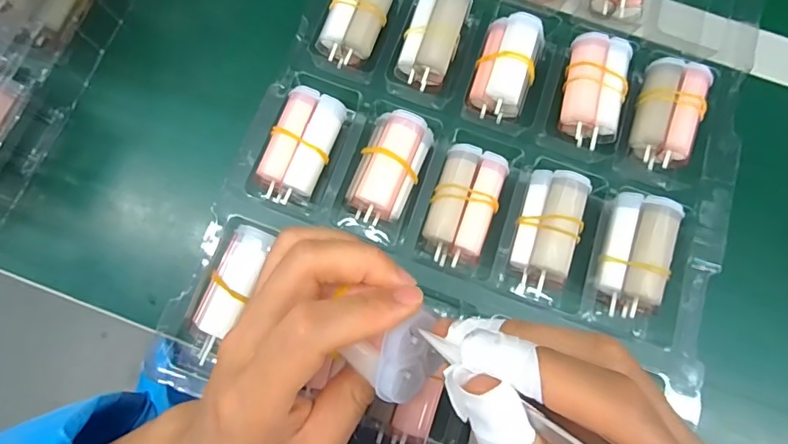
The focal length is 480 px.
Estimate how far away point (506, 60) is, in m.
0.299
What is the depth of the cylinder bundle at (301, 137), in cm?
29.3
